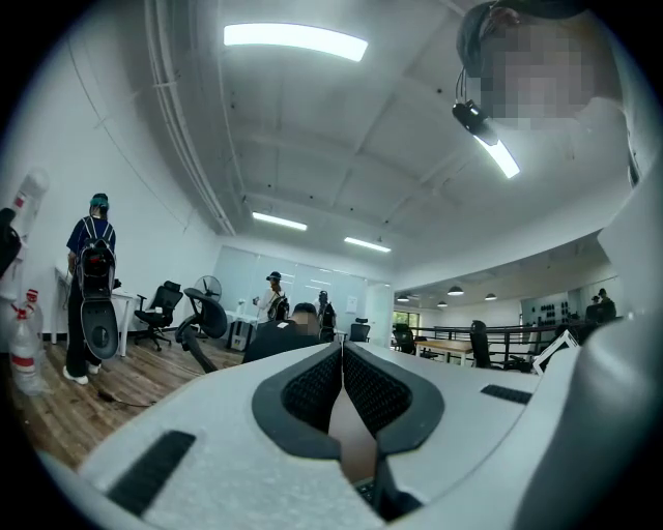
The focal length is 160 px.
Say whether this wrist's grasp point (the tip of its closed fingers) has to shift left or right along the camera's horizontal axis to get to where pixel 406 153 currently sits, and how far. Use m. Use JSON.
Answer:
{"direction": "right", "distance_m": 1.193}

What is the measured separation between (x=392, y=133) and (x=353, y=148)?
0.69m

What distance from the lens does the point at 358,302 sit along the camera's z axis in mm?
4363

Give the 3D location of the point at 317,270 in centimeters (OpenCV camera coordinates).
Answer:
(-53.5, 13.9, 431.7)

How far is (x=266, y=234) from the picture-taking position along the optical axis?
419.7 cm

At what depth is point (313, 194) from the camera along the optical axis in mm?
3507

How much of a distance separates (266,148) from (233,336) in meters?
3.87

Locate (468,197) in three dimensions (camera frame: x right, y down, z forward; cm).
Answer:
(287.3, -149.9, 265.6)

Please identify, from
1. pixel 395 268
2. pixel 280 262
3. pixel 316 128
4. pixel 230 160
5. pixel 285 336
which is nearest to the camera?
pixel 285 336

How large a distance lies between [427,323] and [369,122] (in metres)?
6.62

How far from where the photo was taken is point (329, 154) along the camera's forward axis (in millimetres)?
2309

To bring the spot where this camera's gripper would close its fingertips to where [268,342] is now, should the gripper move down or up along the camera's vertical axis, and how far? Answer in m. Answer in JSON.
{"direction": "down", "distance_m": 0.380}

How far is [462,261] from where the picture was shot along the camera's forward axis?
9.267 feet

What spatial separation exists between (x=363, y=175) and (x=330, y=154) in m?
0.81

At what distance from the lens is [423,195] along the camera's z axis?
2.81 meters

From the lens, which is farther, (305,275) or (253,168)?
(305,275)

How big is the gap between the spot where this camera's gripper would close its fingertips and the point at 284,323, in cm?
96.4

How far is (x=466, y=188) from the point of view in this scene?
248.0 centimetres

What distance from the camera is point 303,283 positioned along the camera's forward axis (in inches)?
162.02

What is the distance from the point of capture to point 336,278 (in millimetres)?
4398

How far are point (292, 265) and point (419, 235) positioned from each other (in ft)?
12.26

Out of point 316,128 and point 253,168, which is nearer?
point 316,128

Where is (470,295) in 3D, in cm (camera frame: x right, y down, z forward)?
(523.2, 116.9, 497.4)

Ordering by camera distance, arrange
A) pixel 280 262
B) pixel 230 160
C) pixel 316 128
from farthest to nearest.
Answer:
1. pixel 280 262
2. pixel 230 160
3. pixel 316 128

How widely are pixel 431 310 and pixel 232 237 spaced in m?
7.51

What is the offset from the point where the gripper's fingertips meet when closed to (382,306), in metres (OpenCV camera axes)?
(1.456, 1.264, 4.688)

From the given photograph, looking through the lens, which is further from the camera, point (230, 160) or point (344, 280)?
point (344, 280)
